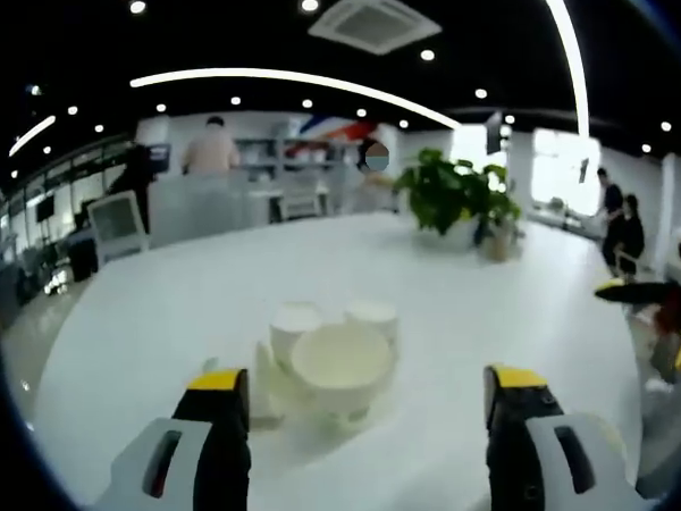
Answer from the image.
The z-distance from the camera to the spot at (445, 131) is 536.2 centimetres.
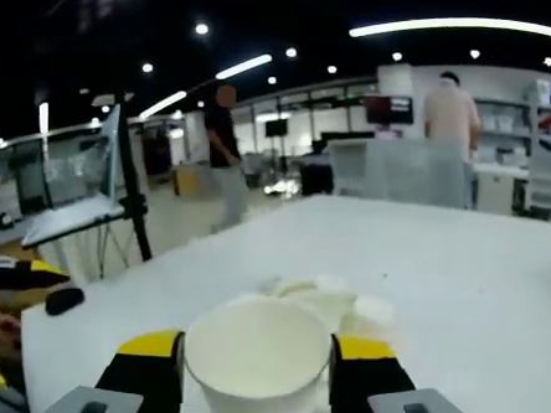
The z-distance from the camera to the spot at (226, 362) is 9.0 centimetres.
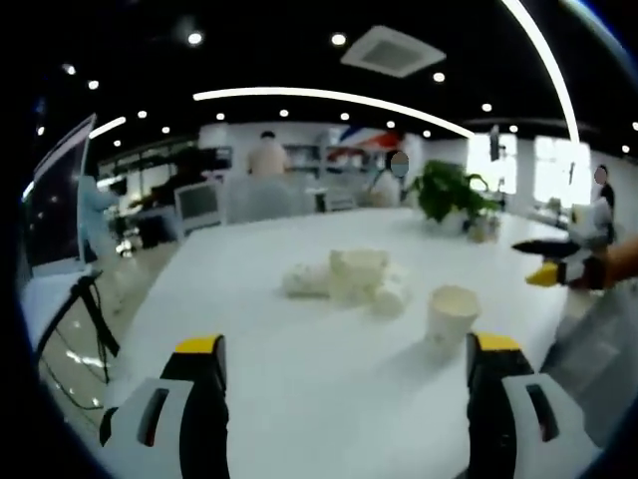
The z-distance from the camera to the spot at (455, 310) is 23.3 centimetres.
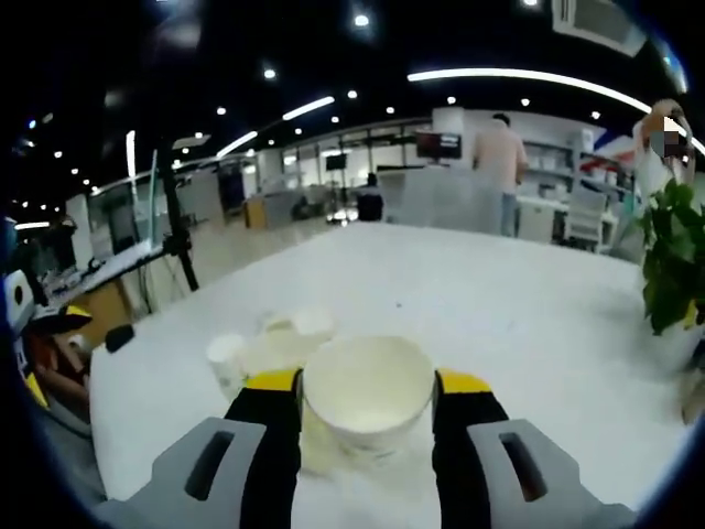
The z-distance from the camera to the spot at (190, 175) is 446.5 centimetres.
